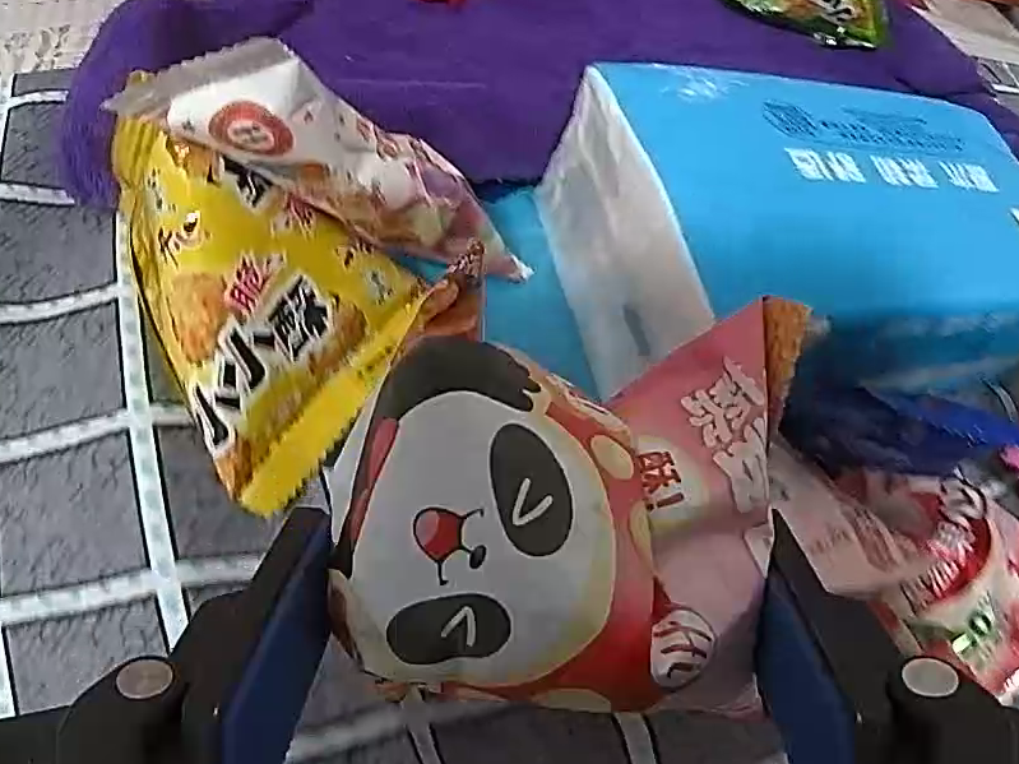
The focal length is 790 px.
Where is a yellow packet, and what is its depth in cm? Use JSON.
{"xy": [282, 315], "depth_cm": 15.5}
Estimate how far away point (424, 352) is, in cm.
9.9
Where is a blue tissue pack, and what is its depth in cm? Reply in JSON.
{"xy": [693, 194], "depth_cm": 16.5}
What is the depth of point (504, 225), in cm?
22.4
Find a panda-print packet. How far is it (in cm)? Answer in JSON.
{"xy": [531, 540], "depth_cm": 8.9}
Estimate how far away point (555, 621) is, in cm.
8.8
